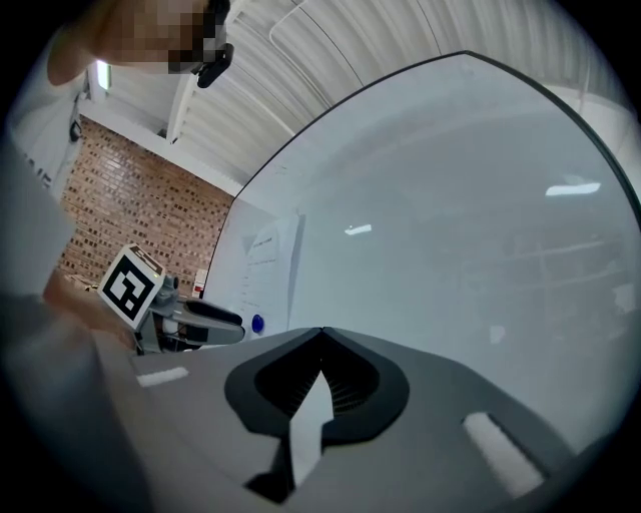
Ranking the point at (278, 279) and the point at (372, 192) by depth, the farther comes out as the point at (278, 279).
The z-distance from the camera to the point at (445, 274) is 8.8 cm.
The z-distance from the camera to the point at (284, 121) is 115.2 cm.
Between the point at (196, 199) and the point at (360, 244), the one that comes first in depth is the point at (360, 244).
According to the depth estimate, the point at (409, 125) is 14.2 cm from the camera.
